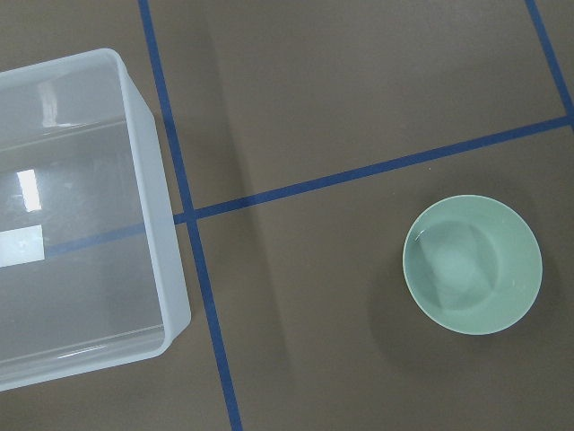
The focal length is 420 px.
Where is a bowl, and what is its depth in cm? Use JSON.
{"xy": [473, 264], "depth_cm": 39.7}
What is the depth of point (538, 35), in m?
0.431
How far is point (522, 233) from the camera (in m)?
0.365
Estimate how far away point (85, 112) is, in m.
0.408
